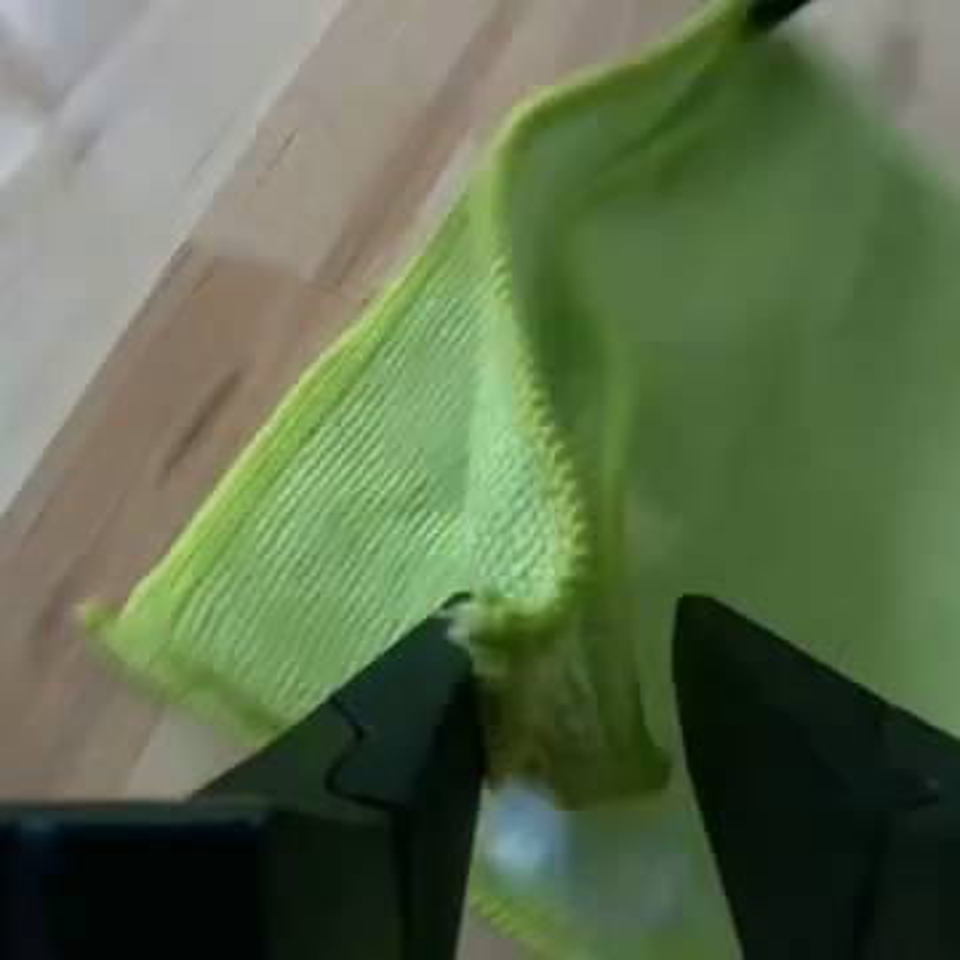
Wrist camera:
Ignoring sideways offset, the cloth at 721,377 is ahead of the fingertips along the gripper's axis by 6.3 cm.
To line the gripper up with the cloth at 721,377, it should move 2.8 cm right and 2.0 cm up.
